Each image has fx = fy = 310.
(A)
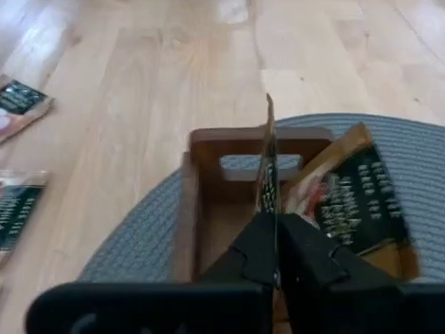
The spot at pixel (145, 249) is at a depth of 17.8 centimetres.
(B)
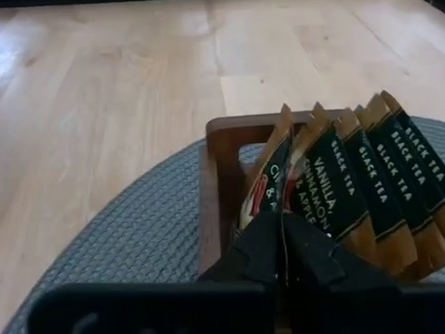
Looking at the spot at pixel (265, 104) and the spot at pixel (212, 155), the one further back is the spot at pixel (265, 104).
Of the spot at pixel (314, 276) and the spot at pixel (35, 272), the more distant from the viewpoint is the spot at pixel (35, 272).
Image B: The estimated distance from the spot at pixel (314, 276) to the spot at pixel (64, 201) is 17.5 centimetres.
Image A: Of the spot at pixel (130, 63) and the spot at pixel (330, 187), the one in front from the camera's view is the spot at pixel (330, 187).
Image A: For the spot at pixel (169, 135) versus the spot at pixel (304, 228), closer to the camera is the spot at pixel (304, 228).
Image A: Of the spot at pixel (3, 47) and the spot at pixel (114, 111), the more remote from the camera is the spot at pixel (3, 47).
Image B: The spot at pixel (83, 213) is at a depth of 18.8 centimetres.
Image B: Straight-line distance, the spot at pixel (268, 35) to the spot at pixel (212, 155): 25.1 centimetres.
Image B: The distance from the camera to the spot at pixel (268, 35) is 33.8 centimetres.
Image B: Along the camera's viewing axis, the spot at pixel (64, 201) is 19.4 centimetres out.
